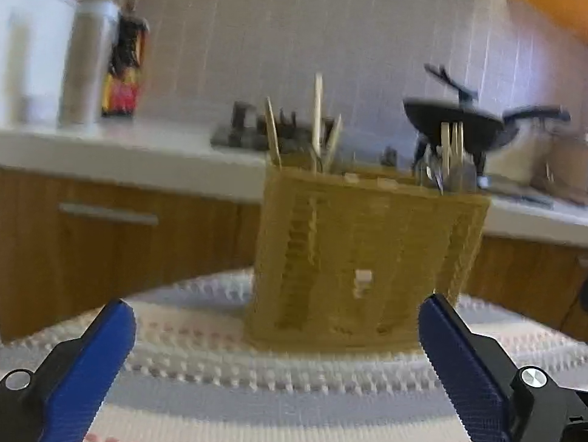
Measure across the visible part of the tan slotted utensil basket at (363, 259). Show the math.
True size: about 16.0 cm
Edges: (356, 352), (379, 170)
Size in pixels = sqrt((379 - 356)^2 + (352 - 170)^2) = 183 px
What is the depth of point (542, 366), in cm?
27.5
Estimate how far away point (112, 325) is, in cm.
9.8
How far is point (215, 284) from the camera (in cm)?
37.3
